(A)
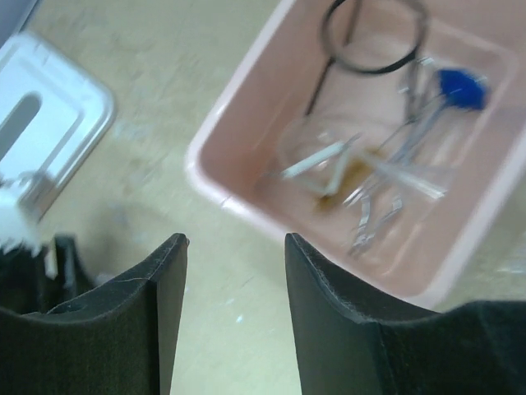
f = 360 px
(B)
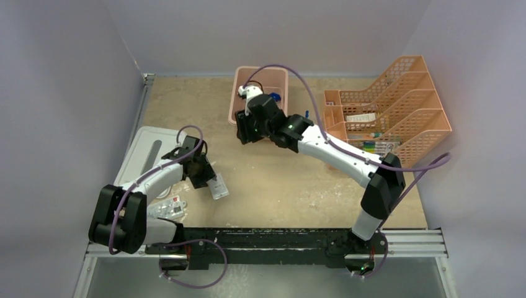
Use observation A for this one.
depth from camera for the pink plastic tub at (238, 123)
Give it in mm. 315
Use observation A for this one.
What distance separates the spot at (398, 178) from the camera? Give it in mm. 391
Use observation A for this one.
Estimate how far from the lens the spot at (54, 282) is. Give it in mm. 326
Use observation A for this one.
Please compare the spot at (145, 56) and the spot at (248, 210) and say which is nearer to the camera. spot at (248, 210)
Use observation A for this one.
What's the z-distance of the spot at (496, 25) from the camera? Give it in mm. 344
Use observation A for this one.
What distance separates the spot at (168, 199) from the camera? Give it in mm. 432
